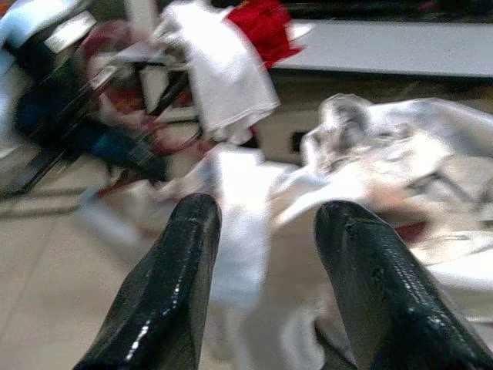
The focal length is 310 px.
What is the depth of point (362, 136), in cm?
55.9
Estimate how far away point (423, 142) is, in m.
0.54
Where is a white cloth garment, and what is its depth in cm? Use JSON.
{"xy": [233, 92], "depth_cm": 90.0}
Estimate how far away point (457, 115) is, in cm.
54.5
